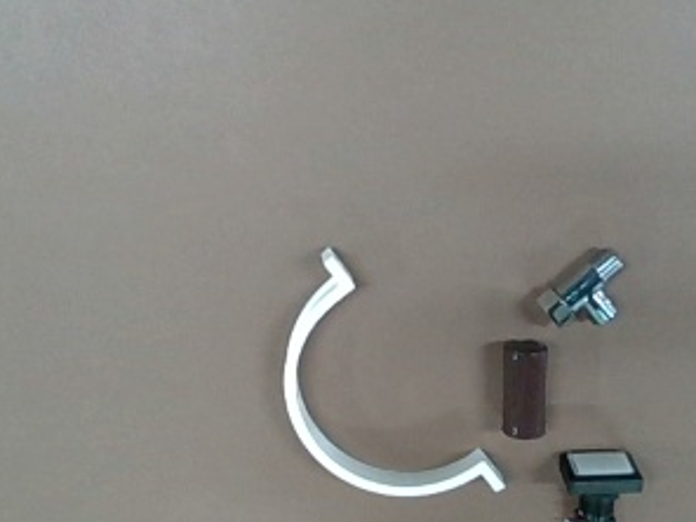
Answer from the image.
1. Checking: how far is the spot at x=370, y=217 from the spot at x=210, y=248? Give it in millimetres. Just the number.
105
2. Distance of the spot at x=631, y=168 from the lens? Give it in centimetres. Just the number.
58.5
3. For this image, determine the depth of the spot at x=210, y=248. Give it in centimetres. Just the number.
59.6
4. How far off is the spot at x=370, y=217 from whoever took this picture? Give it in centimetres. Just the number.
59.2
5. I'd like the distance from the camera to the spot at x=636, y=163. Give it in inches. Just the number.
23.0
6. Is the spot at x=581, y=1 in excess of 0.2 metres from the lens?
Yes.
